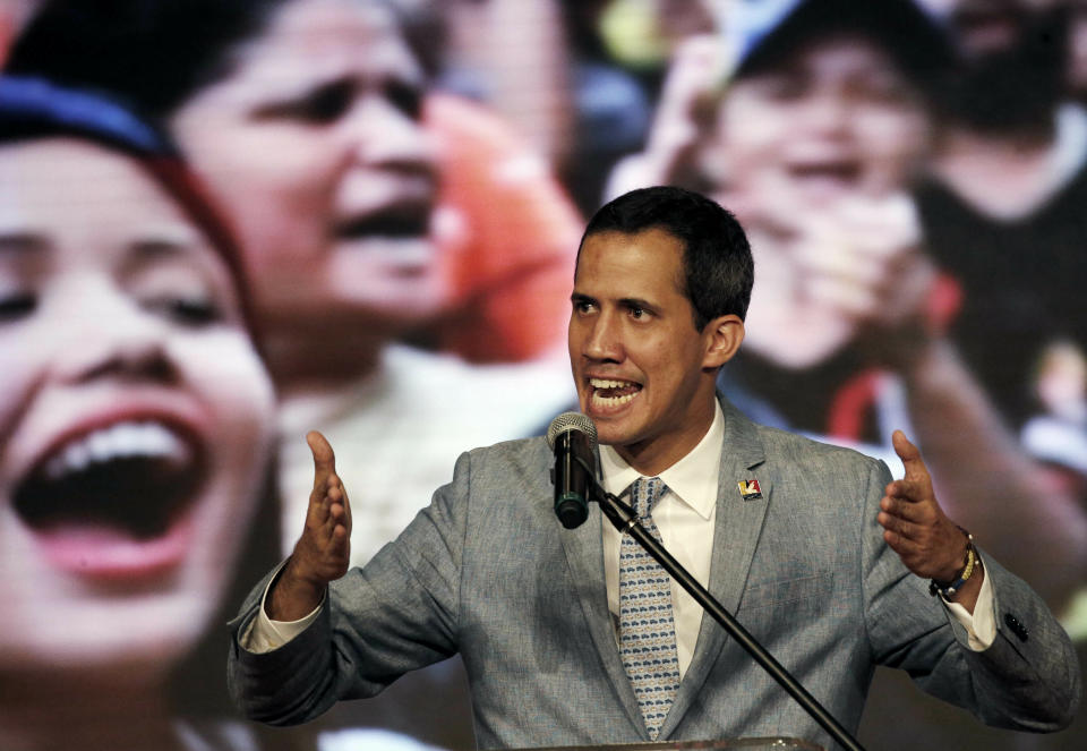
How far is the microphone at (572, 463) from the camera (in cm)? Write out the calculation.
Edge pixels: (567, 412), (579, 527)
Real span across the view ≈ 9.7 cm
Span in pixels = √((579 - 567)² + (527 - 412)²) = 116 px
Focal length ≈ 8780 px
Distance = focal length · real span / span in pixels = 8780 · 9.7 / 116 = 734.2 cm
